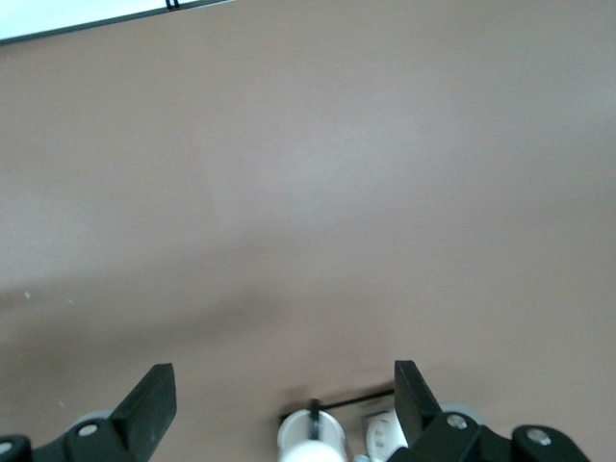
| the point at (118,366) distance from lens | 24 in |
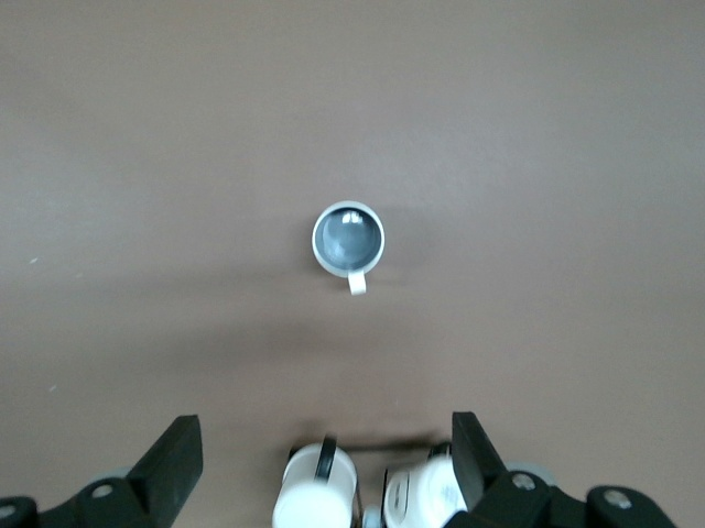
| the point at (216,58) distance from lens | 22 in |
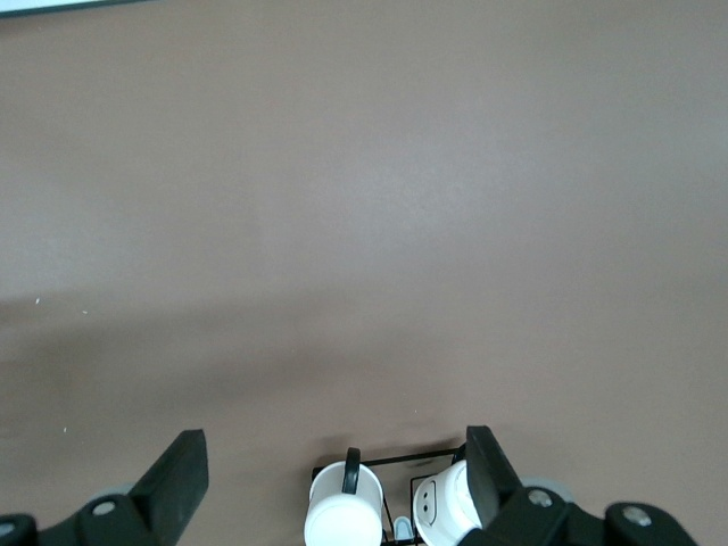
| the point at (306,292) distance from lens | 24 in |
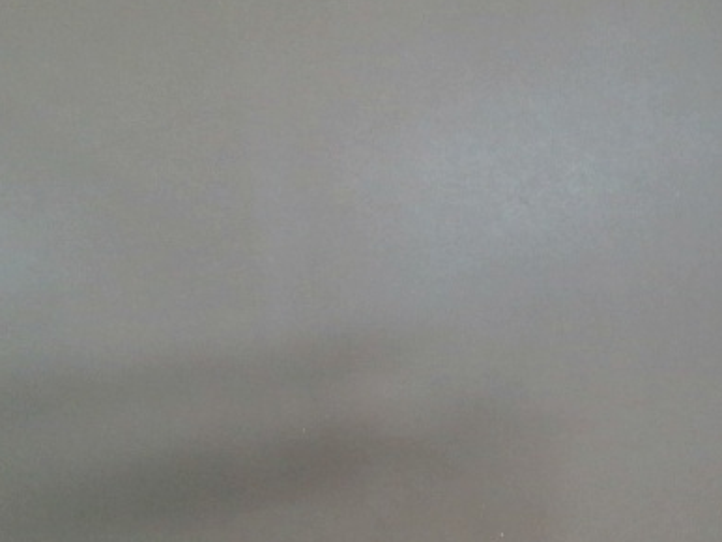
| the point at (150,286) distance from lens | 25 in |
